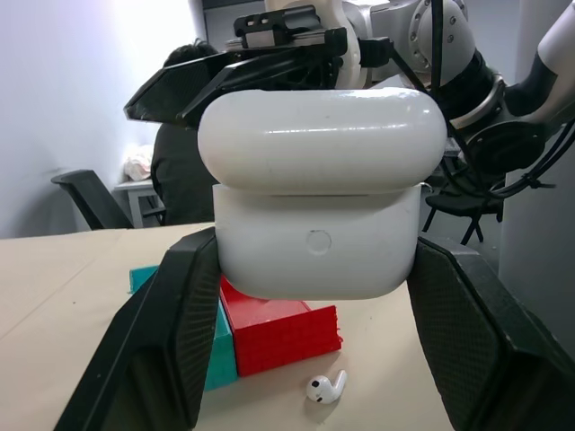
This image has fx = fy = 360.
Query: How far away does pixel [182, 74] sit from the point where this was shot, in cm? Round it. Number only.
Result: 16
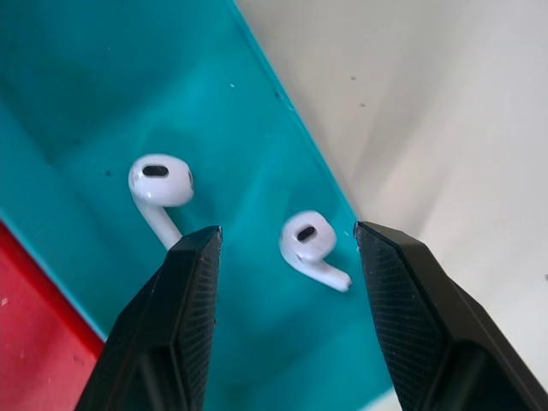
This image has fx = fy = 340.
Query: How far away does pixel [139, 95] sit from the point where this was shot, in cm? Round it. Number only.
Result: 11
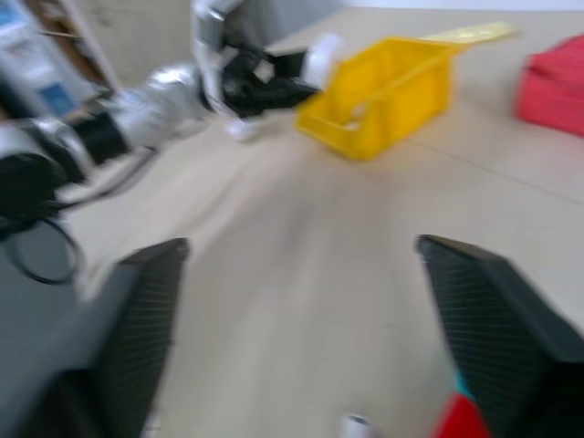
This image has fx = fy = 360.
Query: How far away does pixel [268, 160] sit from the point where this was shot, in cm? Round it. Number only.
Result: 49
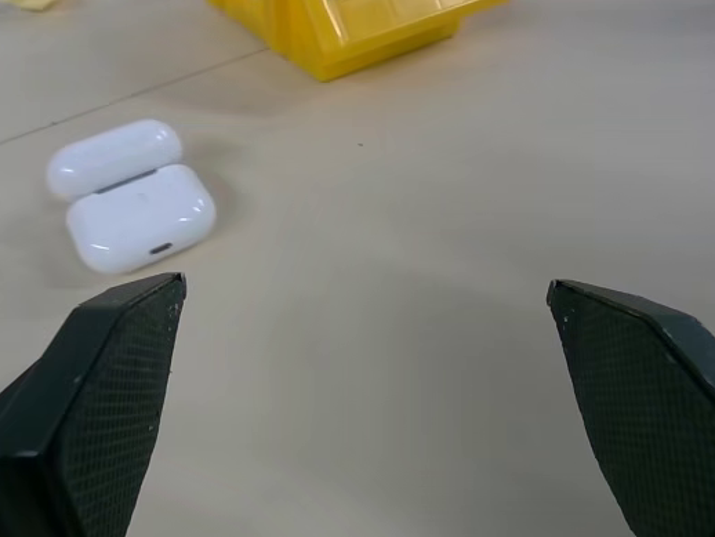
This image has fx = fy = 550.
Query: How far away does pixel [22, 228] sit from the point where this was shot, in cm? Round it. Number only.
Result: 22
